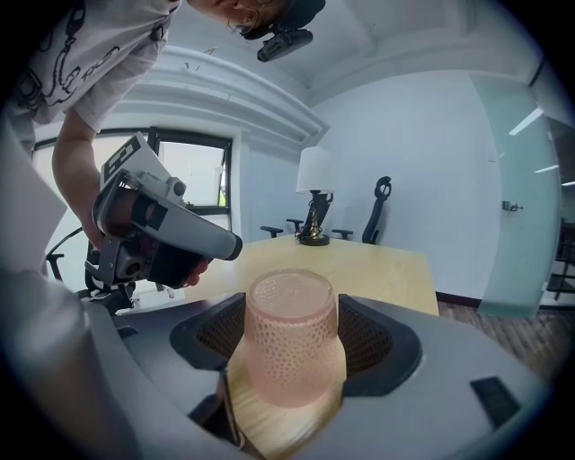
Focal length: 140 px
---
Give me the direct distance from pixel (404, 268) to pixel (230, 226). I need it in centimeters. 164
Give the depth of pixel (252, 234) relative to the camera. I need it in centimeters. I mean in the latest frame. 158
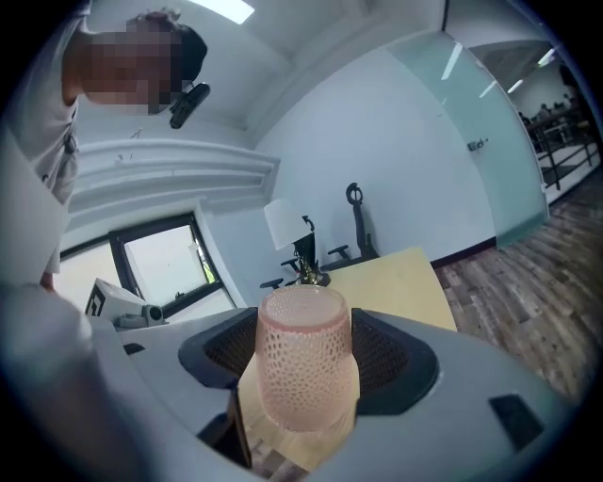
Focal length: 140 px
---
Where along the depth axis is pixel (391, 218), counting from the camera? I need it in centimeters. 130
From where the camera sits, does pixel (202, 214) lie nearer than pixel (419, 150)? No.
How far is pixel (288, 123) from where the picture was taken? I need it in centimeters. 160
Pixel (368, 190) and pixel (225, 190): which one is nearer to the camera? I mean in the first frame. pixel (368, 190)
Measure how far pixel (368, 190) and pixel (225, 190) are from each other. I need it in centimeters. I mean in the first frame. 167
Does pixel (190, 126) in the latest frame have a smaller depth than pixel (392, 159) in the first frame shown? No.
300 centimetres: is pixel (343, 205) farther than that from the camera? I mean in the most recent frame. No.
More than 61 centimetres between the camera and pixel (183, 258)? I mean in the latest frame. Yes.
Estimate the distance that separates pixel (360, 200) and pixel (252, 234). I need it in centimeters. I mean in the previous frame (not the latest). 131
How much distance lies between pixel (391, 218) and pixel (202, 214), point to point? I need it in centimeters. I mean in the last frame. 196
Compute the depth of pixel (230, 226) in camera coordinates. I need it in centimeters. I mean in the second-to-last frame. 157
